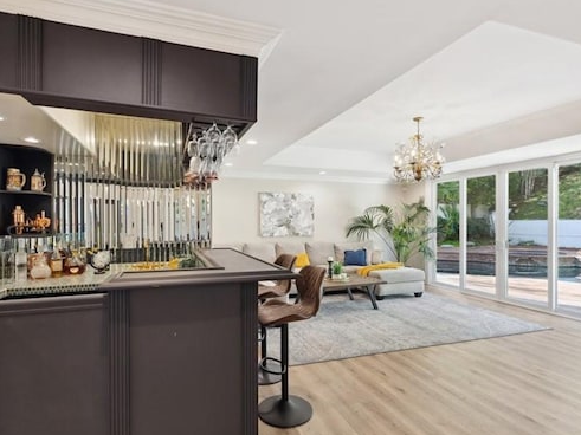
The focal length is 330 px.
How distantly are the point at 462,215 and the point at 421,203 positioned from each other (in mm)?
909

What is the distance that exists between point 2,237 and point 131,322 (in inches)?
83.1

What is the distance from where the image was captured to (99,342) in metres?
1.48

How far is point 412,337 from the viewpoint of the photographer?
3764 mm

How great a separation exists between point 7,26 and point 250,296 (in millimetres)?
1689

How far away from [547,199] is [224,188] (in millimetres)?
5422

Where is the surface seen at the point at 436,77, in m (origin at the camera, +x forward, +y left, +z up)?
(3.13, -1.35, 1.30)

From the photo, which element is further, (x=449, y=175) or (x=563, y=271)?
(x=449, y=175)

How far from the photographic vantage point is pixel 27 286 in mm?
1704

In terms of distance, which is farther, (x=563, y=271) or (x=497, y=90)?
(x=563, y=271)

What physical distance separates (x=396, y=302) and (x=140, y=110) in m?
4.93

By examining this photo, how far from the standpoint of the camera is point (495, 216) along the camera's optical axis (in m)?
5.77

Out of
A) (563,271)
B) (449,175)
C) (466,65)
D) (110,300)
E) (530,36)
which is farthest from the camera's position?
(449,175)

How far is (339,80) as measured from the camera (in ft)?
7.96

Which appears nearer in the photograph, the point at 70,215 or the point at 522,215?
the point at 70,215

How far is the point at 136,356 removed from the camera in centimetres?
152

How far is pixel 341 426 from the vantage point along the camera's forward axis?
2.11 meters

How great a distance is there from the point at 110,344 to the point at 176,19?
1640mm

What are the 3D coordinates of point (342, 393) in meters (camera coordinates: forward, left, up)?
(2.54, -0.41, -1.39)

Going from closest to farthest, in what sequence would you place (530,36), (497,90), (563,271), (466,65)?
(530,36) → (466,65) → (497,90) → (563,271)

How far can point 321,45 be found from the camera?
1963 millimetres

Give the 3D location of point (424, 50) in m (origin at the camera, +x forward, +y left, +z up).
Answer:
(2.01, -0.79, 0.99)

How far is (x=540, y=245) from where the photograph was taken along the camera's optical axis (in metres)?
5.16
